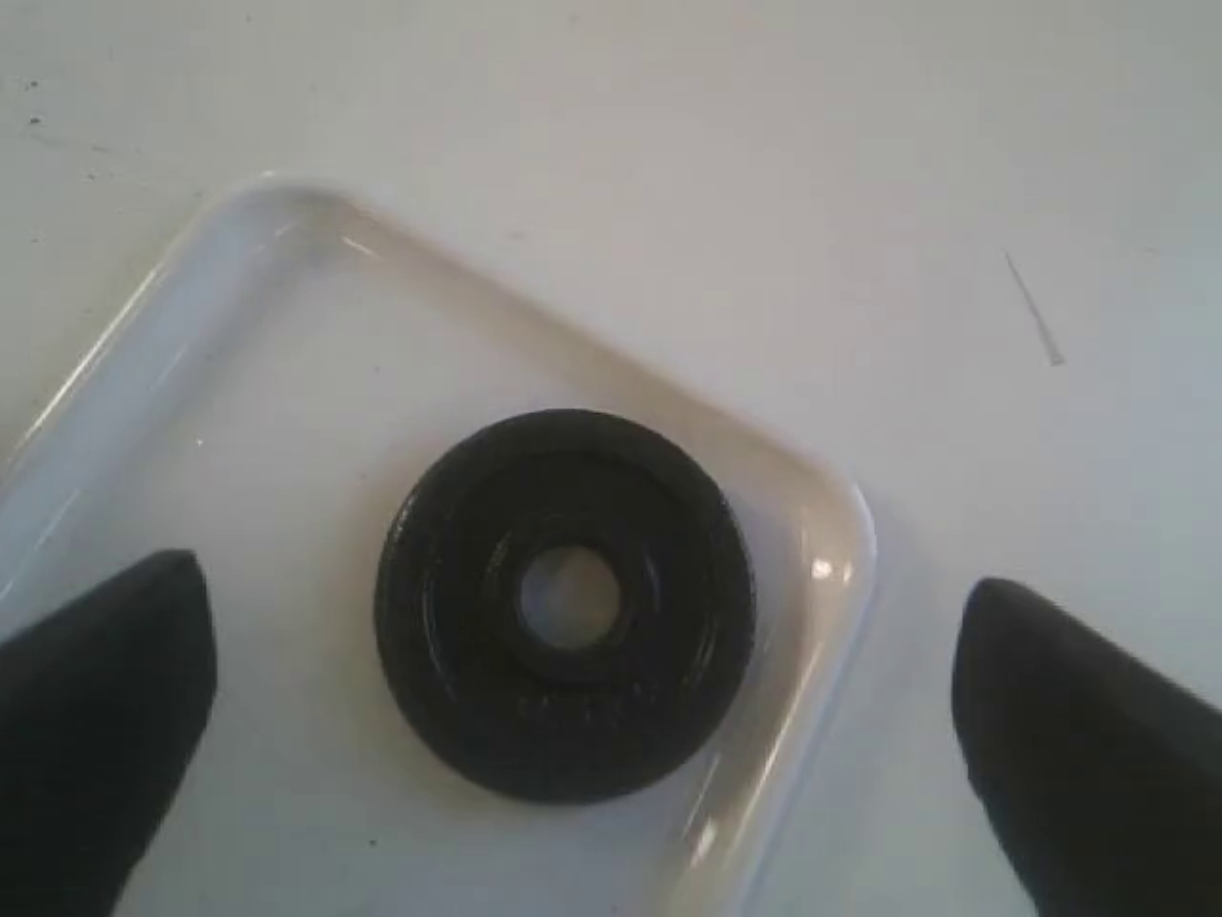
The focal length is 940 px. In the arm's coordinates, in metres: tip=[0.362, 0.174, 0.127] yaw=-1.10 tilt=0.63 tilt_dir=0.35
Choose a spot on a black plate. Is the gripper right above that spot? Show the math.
Black plate: at (564, 602)
Spot straight below the gripper: (554, 674)
Offset right in the picture ≈ 0.003 m
Offset up in the picture ≈ 0.017 m
Picture right, in the arm's axes = (cos(yaw), sin(yaw)) = (cos(-1.10), sin(-1.10)) = (0.454, -0.891)
Picture up, in the arm's axes = (-sin(yaw), cos(yaw)) = (0.891, 0.454)
Move = offset right · picture right + offset up · picture up = 0.003 · (0.454, -0.891) + 0.017 · (0.891, 0.454) = (0.017, 0.005) m
Target = tip + move = (0.362, 0.174) + (0.017, 0.005) = (0.379, 0.179) m
Length of the move = √(0.017² + 0.005²) = 0.018 m
Lined up (within 0.02 m)? 0.018 < 0.02, so yes
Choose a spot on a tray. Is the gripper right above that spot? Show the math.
Tray: at (289, 383)
Spot straight below the gripper: (554, 674)
Offset right in the picture ≈ -0.071 m
Offset up in the picture ≈ 0.073 m
Picture right, in the arm's axes = (cos(yaw), sin(yaw)) = (cos(-1.10), sin(-1.10)) = (0.454, -0.891)
Picture up, in the arm's axes = (-sin(yaw), cos(yaw)) = (0.891, 0.454)
Move = offset right · picture right + offset up · picture up = -0.071 · (0.454, -0.891) + 0.073 · (0.891, 0.454) = (0.033, 0.096) m
Target = tip + move = (0.362, 0.174) + (0.033, 0.096) = (0.395, 0.270) m
Length of the move = √(0.033² + 0.096²) = 0.102 m
Lined up (within 0.02 m)? 0.102 ≥ 0.02, so no
